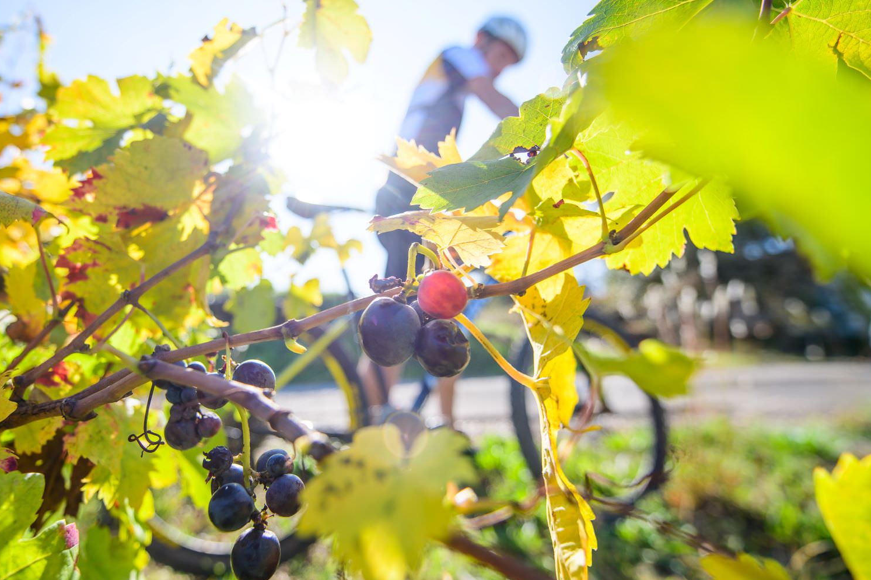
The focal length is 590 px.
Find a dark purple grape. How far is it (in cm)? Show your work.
Position in the image: (388, 331)
Opposite edges: (388, 298), (388, 365)
Size in pixels = 365 - 298 = 67 px
Physical size ≈ 1.7 cm
Distance = focal length * physical size / size in pixels = 590 * 1.7 / 67 = 15.0 cm
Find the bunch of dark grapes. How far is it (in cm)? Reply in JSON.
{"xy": [243, 509], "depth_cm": 15.3}
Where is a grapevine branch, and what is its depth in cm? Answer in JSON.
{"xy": [277, 333], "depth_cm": 14.9}
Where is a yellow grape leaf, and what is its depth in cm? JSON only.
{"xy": [552, 414], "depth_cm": 14.7}
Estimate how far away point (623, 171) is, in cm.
17.4
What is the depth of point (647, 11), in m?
0.176
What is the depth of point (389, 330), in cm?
14.9
